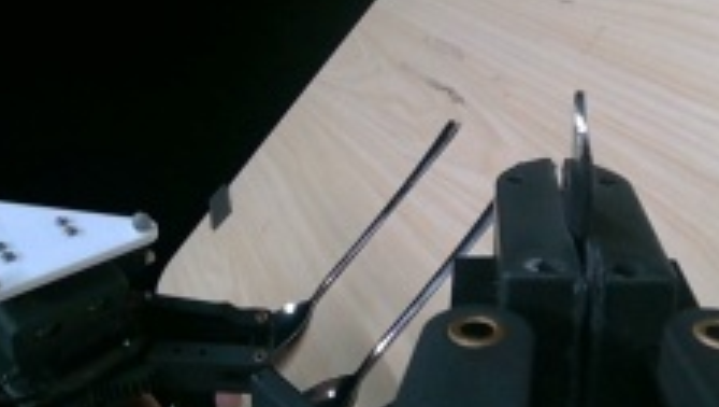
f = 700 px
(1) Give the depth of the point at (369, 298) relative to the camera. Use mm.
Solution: 383 mm
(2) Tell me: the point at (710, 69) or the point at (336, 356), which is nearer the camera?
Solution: the point at (710, 69)
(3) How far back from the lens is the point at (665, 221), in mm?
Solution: 260 mm
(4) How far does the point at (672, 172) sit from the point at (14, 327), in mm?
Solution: 251 mm
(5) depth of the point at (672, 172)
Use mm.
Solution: 269 mm
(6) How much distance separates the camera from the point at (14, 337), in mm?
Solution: 274 mm
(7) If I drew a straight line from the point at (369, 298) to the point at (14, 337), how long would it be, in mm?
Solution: 166 mm
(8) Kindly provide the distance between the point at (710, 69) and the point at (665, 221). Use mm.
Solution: 74 mm
